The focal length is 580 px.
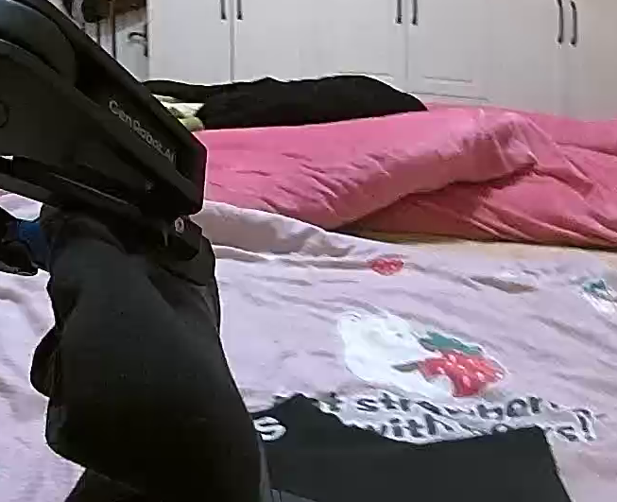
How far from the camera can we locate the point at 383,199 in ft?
2.904

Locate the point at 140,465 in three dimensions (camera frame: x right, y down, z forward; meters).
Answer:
(-0.023, 0.030, 0.075)

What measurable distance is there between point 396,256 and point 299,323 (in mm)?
262

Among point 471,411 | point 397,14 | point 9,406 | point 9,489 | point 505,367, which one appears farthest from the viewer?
point 397,14

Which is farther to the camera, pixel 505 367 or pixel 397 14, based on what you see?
pixel 397 14

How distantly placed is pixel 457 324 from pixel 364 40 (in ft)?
7.347

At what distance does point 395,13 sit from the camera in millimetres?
2497

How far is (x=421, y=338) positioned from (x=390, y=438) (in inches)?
6.40

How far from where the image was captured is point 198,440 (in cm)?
7.8

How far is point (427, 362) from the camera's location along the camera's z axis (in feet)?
1.557

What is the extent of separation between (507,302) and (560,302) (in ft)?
0.218

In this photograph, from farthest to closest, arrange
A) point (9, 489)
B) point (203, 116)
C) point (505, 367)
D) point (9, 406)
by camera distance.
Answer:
point (203, 116) → point (505, 367) → point (9, 406) → point (9, 489)

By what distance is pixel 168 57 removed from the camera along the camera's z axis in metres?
2.573

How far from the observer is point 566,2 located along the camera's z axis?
7.977 feet

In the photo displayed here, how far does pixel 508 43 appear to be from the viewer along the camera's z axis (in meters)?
2.509

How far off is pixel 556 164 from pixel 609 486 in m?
0.818

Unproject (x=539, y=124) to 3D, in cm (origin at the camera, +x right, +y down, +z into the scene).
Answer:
(49.0, -26.9, 113.1)

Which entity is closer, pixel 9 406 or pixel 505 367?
pixel 9 406

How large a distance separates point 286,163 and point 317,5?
1.918 meters

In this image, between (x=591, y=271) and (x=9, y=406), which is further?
(x=591, y=271)

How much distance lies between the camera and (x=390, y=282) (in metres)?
0.663

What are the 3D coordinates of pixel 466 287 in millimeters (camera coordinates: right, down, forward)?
(183, 40, 654)

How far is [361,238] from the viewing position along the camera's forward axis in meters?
0.883
